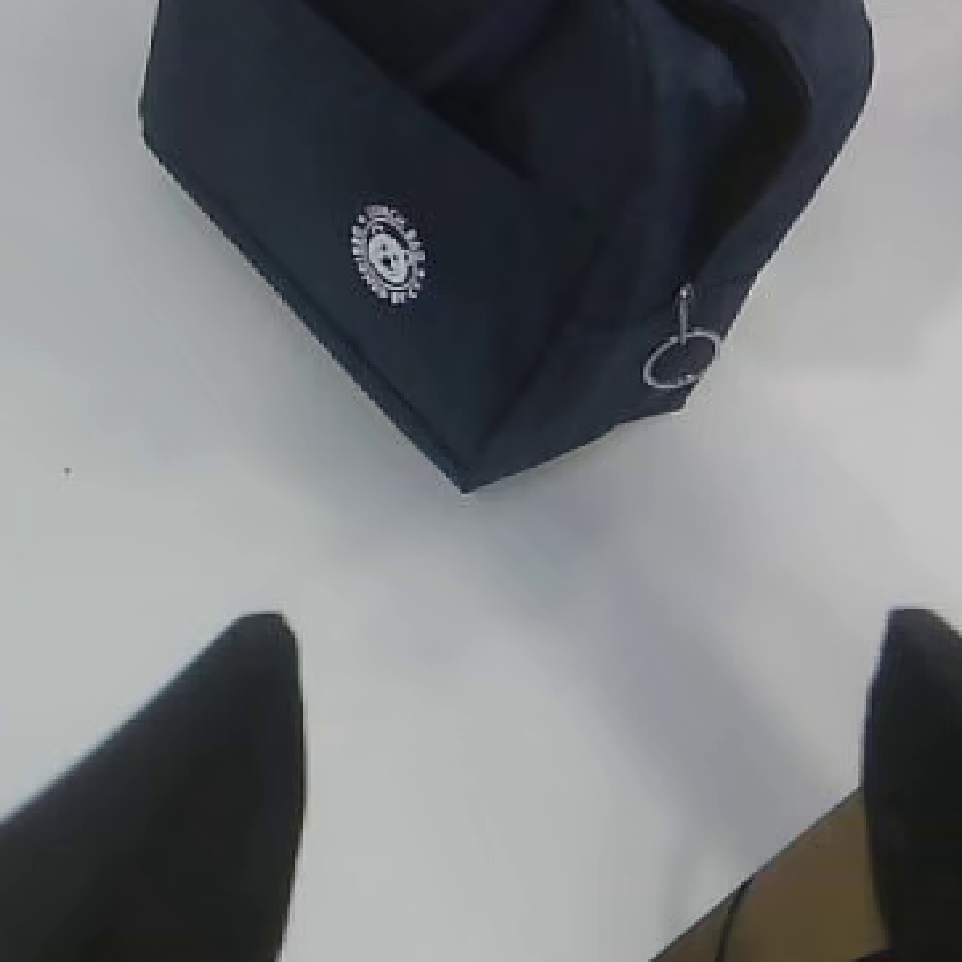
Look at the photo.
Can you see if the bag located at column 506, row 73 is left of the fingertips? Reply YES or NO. YES.
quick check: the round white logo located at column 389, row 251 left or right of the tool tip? Left.
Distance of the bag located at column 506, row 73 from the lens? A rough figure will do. Around 38 cm.
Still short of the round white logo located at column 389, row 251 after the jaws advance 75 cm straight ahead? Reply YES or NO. NO.
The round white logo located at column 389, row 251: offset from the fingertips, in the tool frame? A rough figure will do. Left by 6 cm, down by 5 cm, forward by 31 cm.
